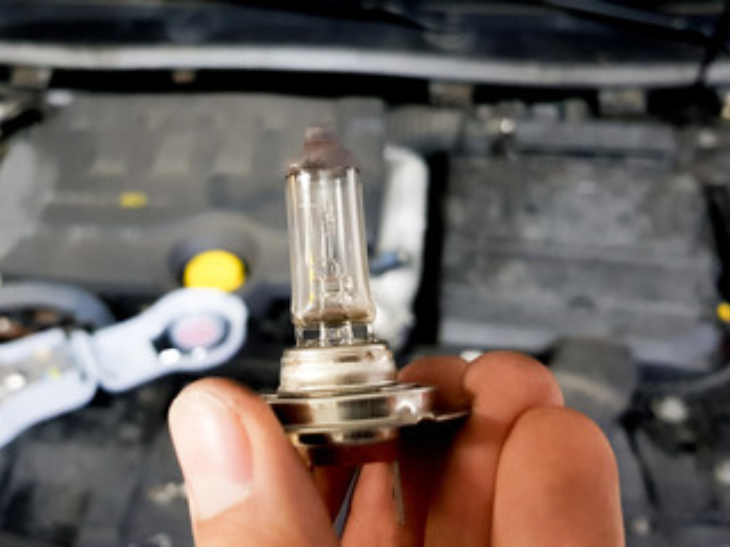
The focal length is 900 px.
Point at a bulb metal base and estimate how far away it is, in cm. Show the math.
Pixel: (350, 404)
Endpoints: (268, 395), (466, 413)
Size in pixels = √((466 - 268)² + (413 - 395)²) = 199 px
True size ≈ 2.7 cm
Distance = focal length × true size / size in pixels = 900 × 2.7 / 199 = 12.2 cm
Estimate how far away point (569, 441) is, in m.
0.133
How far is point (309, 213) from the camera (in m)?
0.165
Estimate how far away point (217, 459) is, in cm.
12.7
